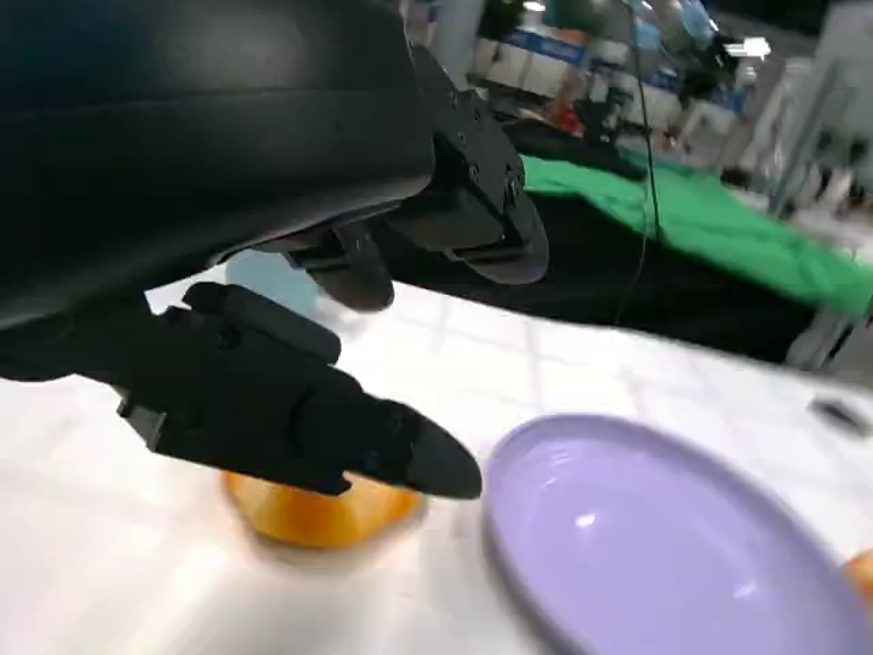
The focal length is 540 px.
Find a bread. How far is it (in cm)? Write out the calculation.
Pixel: (321, 512)
Opposite edges: (235, 508), (413, 516)
Apparent size = √((413 - 235)² + (516 - 508)²) = 178 px
Real size ≈ 8.7 cm
Distance = focal length × real size / apparent size = 540 × 8.7 / 178 = 26.4 cm
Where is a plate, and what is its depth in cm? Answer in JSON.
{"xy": [643, 545], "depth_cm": 29.4}
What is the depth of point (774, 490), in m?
0.379
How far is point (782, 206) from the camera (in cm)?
109.0
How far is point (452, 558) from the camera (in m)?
0.260
